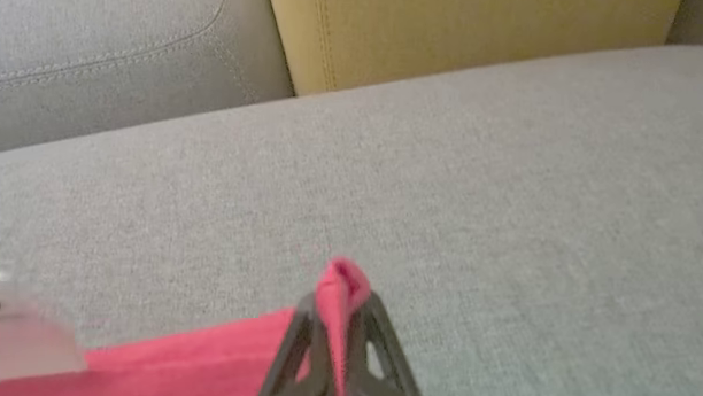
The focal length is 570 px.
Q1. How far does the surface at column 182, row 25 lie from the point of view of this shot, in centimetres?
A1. 46 centimeters

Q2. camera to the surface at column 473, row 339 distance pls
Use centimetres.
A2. 18 centimeters

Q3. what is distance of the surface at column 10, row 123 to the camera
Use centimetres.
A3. 43 centimeters

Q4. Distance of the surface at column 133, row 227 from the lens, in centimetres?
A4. 24 centimeters

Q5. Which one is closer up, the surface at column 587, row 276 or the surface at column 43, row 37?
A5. The surface at column 587, row 276

